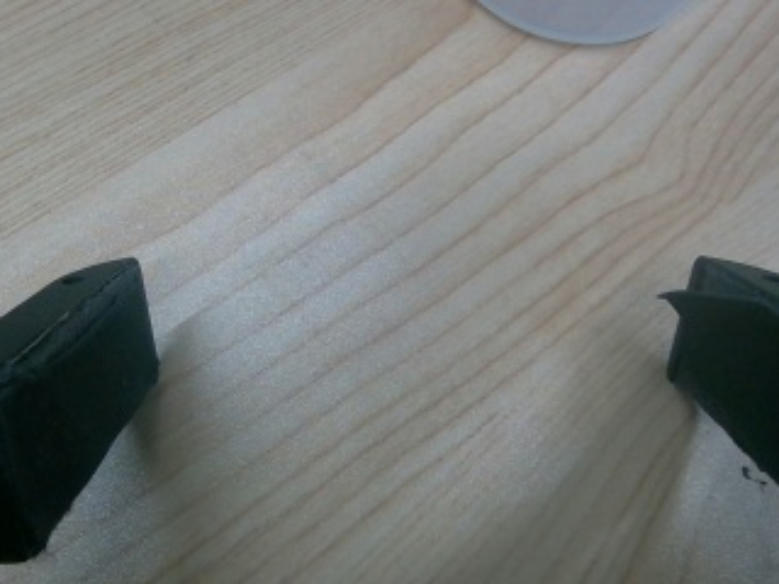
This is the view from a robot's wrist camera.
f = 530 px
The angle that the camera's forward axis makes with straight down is 21°.
